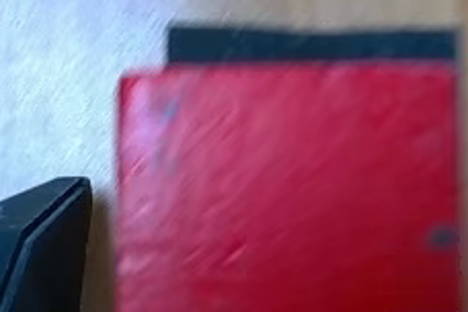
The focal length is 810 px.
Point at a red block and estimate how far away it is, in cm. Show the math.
Pixel: (290, 243)
Edge pixels: (117, 242), (458, 236)
Span in the image = sqrt((458 - 117)**2 + (242 - 236)**2) = 341 px
Real span ~ 3.9 cm
Depth = focal length * real span / span in the image = 810 * 3.9 / 341 = 9.3 cm
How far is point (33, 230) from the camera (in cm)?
10.2
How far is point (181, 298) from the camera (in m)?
0.092
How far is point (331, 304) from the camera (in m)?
0.093
